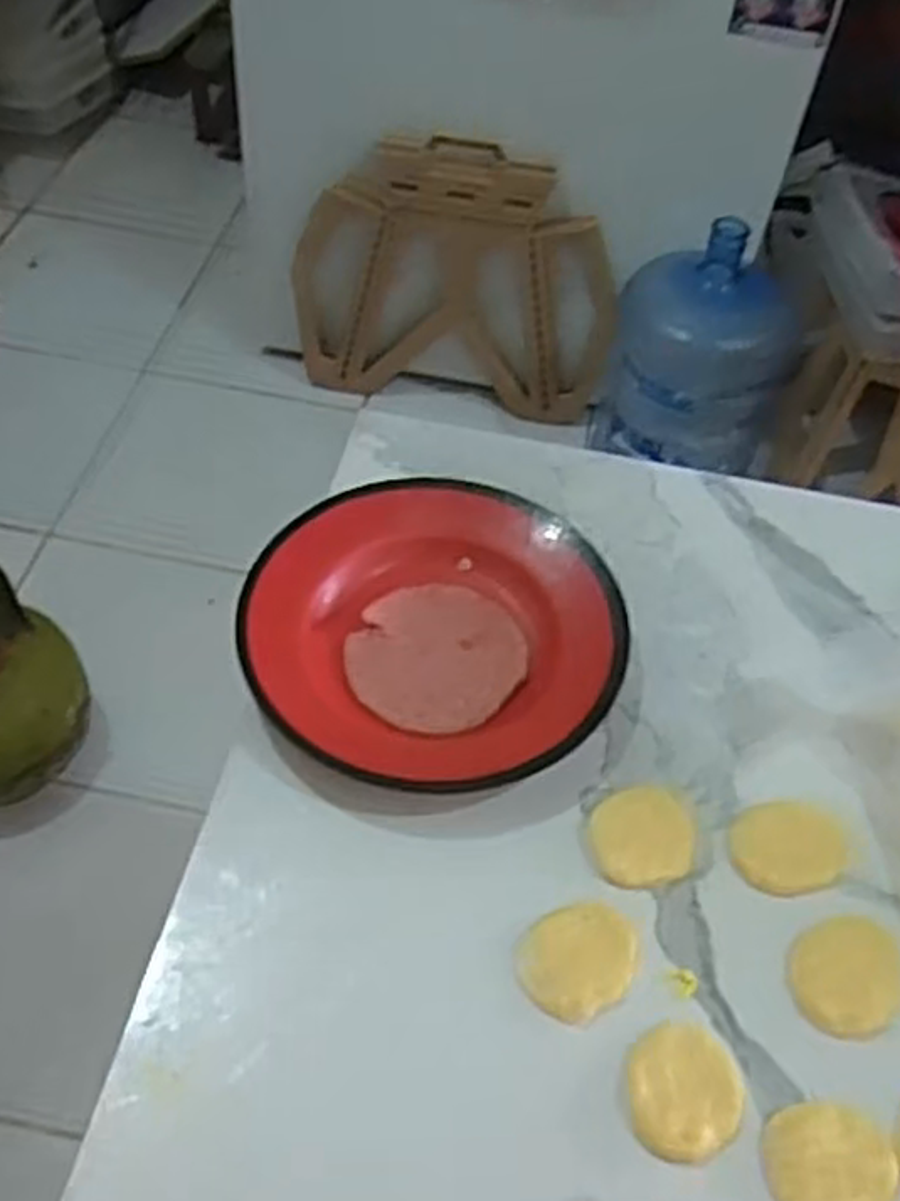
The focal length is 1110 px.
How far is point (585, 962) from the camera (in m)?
0.53
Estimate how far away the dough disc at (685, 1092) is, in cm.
49.6
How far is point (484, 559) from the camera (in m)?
0.61
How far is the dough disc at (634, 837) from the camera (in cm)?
57.5
